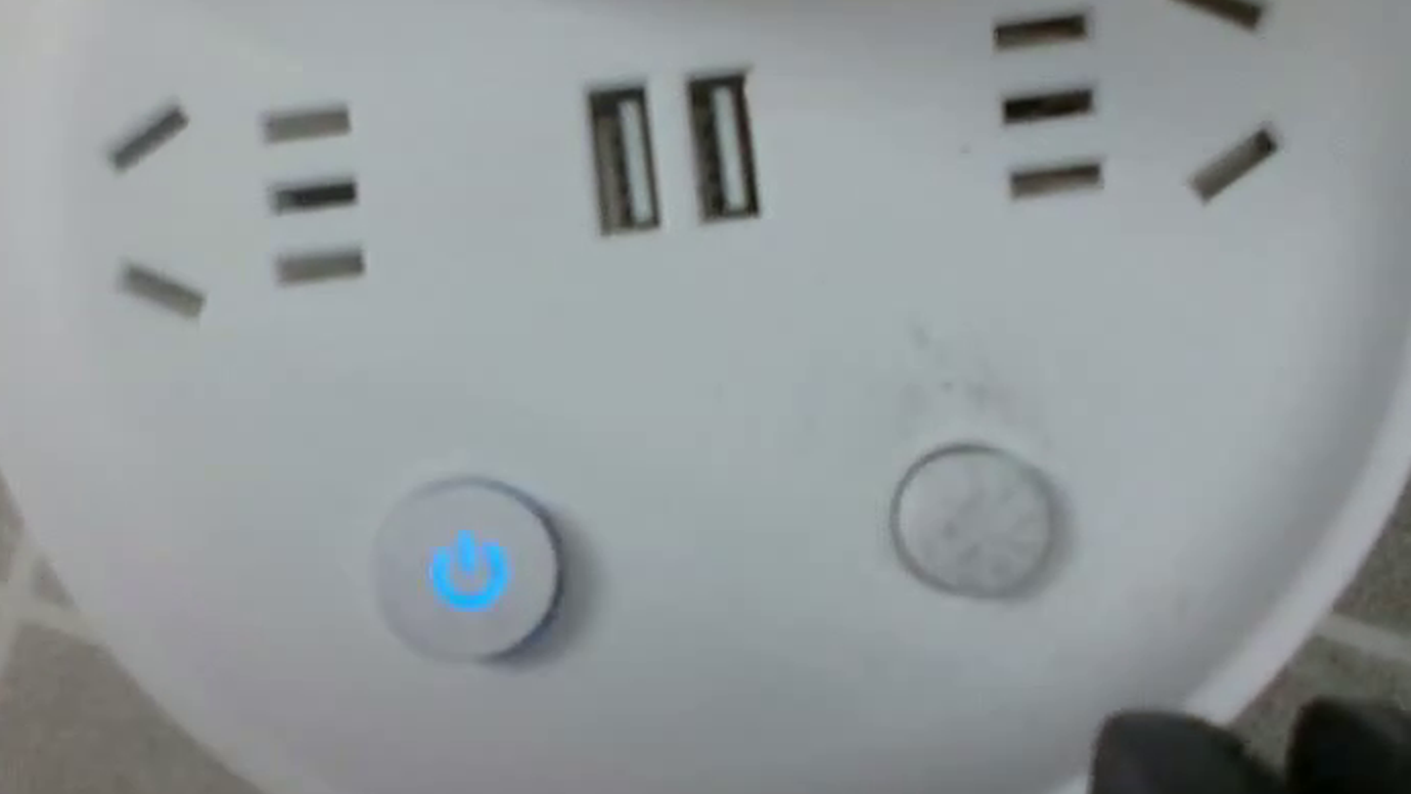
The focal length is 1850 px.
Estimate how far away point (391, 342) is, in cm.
16.0
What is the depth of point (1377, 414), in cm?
15.5
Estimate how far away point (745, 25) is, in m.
0.16
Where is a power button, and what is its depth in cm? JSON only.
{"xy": [463, 535], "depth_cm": 15.6}
